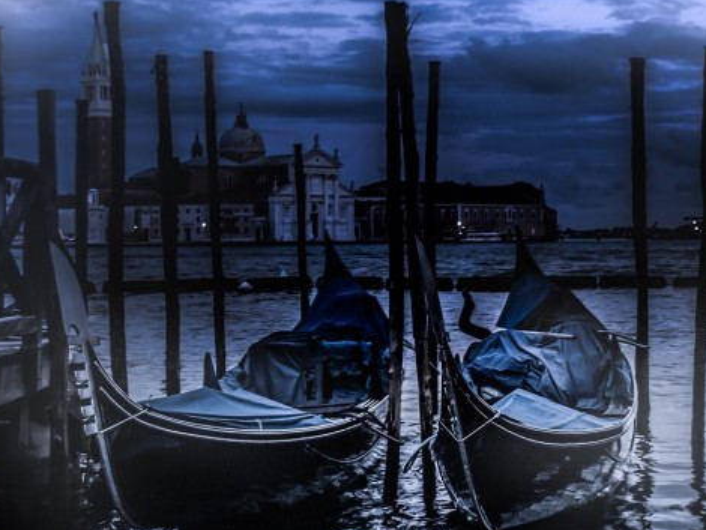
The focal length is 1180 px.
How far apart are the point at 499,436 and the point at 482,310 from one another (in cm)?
2820

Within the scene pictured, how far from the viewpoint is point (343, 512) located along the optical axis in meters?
8.75

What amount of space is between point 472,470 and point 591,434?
3.93 ft

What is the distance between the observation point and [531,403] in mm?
9011

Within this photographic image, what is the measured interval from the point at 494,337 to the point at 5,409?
4.34m

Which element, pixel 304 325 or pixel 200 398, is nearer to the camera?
pixel 200 398

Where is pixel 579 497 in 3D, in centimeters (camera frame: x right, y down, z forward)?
(166, 171, 855)

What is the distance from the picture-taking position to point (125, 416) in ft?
25.7

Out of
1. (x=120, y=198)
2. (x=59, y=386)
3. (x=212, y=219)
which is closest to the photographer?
(x=59, y=386)

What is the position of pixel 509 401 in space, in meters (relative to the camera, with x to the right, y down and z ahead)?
(1.20, 1.04, 8.93)

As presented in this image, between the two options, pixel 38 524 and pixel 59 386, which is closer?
pixel 59 386

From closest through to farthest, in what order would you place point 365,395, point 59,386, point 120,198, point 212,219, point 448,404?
point 59,386
point 448,404
point 365,395
point 120,198
point 212,219

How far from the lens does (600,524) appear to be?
8.25 m

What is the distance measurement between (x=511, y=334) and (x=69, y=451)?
402 cm

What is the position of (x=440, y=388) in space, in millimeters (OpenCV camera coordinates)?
(599, 840, 8004)

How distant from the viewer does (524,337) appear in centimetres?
1057

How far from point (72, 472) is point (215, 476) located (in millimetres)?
1480

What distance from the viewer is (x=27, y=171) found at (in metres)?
8.10

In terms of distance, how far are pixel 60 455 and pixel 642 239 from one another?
7515 mm

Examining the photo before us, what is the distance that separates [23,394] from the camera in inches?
318

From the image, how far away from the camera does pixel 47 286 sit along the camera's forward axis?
27.3 feet

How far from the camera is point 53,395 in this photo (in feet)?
21.5

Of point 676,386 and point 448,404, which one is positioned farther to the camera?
point 676,386
